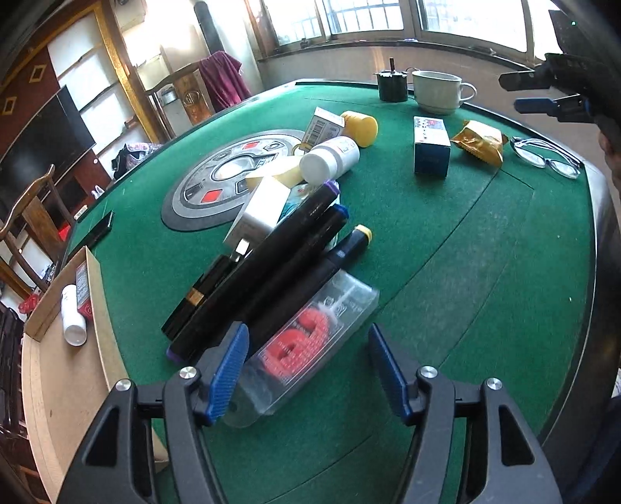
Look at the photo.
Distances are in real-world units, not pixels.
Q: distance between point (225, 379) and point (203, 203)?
0.227 m
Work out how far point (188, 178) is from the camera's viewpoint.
0.316 m
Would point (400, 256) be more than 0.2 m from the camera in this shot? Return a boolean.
false
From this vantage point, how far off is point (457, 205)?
0.169 m
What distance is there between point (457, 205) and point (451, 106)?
0.250 m
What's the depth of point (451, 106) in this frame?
0.272 m
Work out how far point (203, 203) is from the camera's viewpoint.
0.254 m
